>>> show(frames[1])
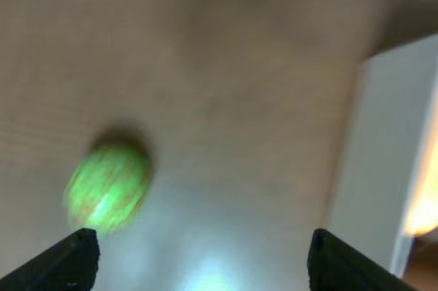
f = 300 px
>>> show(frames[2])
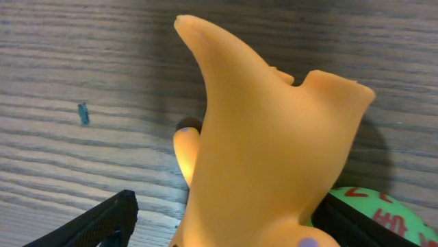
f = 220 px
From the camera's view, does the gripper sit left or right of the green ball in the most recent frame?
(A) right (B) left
(B)
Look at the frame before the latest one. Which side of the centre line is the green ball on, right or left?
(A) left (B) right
(A)
